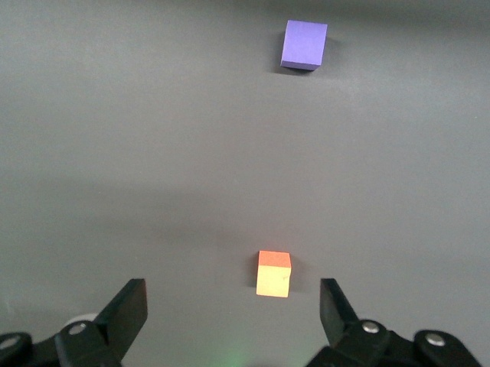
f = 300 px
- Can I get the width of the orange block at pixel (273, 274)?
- 0.061 m
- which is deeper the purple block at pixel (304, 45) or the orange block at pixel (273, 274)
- The orange block
